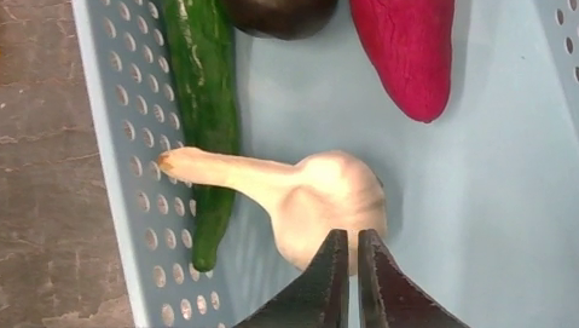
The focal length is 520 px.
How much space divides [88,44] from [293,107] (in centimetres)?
10.3

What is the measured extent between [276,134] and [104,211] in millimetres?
100

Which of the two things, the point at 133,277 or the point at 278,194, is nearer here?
the point at 133,277

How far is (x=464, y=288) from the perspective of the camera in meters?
0.25

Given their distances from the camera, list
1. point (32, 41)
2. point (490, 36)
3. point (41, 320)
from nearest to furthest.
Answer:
point (490, 36)
point (41, 320)
point (32, 41)

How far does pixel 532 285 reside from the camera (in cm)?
24.1

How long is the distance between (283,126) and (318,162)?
0.172 ft

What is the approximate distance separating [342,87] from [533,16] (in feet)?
0.35

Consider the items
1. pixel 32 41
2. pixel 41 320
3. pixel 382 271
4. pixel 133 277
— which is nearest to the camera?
pixel 382 271

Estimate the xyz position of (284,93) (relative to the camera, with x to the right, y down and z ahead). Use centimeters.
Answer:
(-0.1, -3.7, 27.9)

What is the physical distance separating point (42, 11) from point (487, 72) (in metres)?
0.25

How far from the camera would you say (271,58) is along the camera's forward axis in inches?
11.16

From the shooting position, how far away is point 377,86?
270 millimetres

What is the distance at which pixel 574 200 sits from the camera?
243mm

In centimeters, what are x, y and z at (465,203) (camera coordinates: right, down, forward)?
(8.9, 2.0, 25.3)

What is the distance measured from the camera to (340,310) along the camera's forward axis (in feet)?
0.28

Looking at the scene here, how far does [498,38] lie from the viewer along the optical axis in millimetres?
262

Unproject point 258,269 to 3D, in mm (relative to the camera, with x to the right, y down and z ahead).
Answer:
(-15, 54, 269)

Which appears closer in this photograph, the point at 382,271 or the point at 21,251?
the point at 382,271

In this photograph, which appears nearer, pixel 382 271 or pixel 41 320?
pixel 382 271

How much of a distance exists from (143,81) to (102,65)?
0.03m

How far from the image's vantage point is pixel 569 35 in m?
0.23

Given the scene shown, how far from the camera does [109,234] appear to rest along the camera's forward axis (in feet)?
0.95
